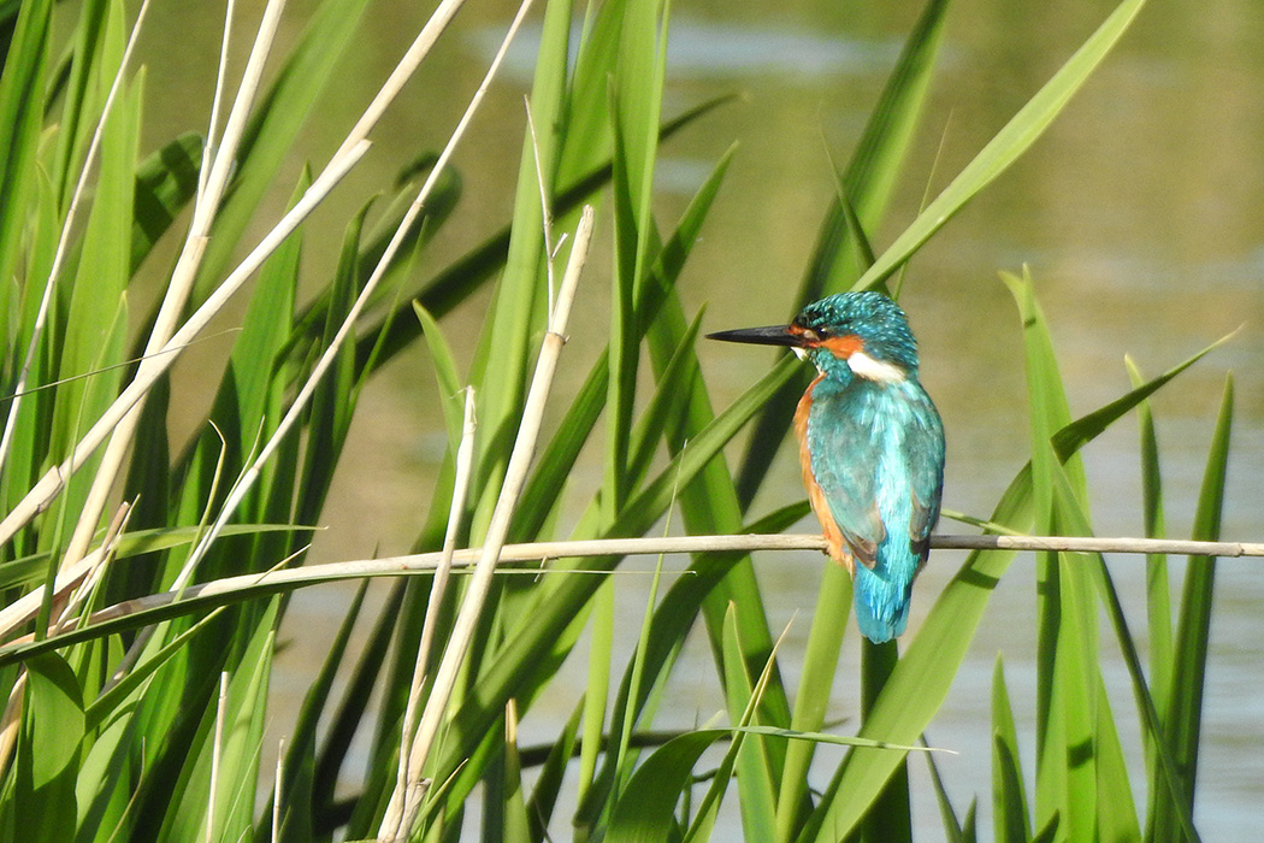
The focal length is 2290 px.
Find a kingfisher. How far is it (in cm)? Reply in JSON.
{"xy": [864, 444], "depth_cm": 86.4}
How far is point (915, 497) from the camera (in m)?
0.834
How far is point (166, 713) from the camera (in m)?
0.685
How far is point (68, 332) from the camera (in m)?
0.716
